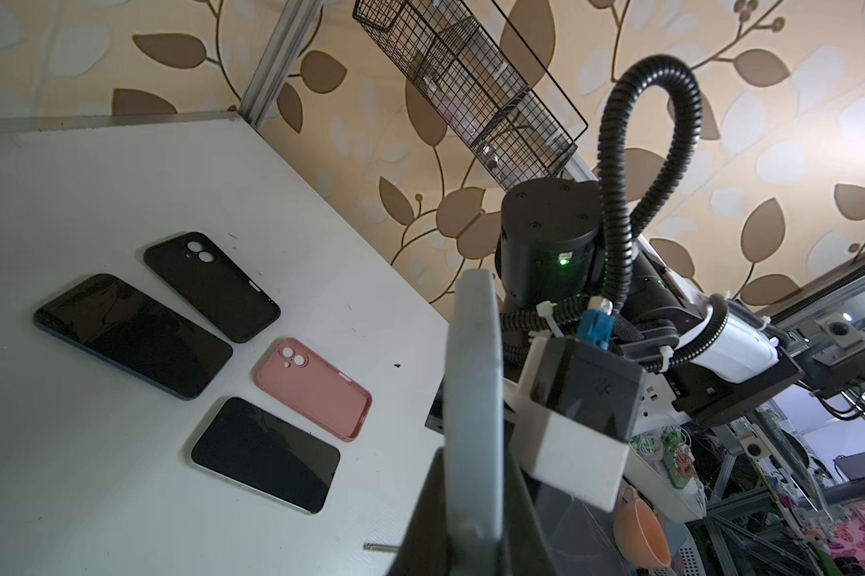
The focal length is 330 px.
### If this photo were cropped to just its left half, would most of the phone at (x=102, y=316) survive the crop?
yes

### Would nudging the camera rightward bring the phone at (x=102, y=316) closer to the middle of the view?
no

